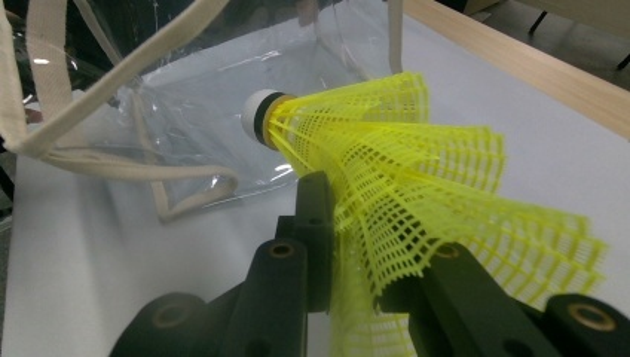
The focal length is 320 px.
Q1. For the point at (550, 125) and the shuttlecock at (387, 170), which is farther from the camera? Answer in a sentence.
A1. Given the point at (550, 125) and the shuttlecock at (387, 170), the farther one from the lens is the point at (550, 125).

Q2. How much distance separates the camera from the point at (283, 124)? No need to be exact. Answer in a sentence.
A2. The camera sees the point at (283, 124) at a depth of 135 millimeters.

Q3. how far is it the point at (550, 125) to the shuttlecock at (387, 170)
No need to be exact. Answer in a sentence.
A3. The 3D distance between the point at (550, 125) and the shuttlecock at (387, 170) comes to 292 millimeters.

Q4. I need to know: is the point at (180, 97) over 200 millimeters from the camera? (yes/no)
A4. Yes.

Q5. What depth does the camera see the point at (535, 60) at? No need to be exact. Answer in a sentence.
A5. From where the picture was taken, the point at (535, 60) is about 399 millimeters away.

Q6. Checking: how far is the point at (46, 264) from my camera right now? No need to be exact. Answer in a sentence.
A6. Seen from the camera, the point at (46, 264) lies at a depth of 253 millimeters.

